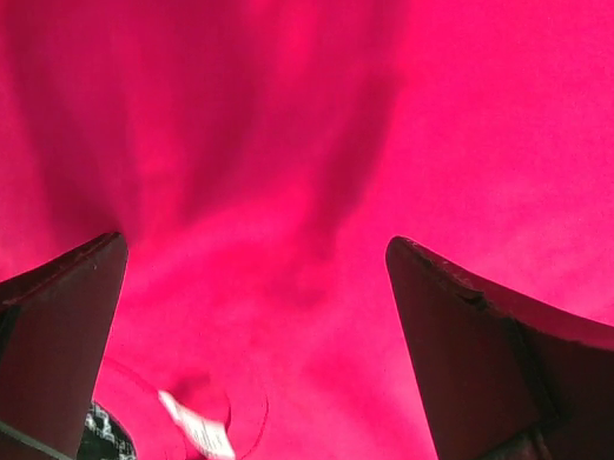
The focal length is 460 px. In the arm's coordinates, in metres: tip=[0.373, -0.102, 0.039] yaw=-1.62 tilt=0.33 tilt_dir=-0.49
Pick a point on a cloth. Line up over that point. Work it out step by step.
Cloth: at (264, 91)
Spot straight below the gripper: (248, 212)
Offset right in the picture ≈ 0.005 m
Offset up in the picture ≈ 0.045 m
Picture right, in the arm's axes = (cos(yaw), sin(yaw)) = (cos(-1.62), sin(-1.62)) = (-0.049, -0.999)
Picture up, in the arm's axes = (-sin(yaw), cos(yaw)) = (0.999, -0.049)
Move = offset right · picture right + offset up · picture up = 0.005 · (-0.049, -0.999) + 0.045 · (0.999, -0.049) = (0.045, -0.007) m
Goal = tip + move = (0.373, -0.102) + (0.045, -0.007) = (0.418, -0.109) m
Distance to move = √(0.045² + (-0.007)²) = 0.046 m
Lined up before moving (within 0.02 m)? 0.046 ≥ 0.02, so no
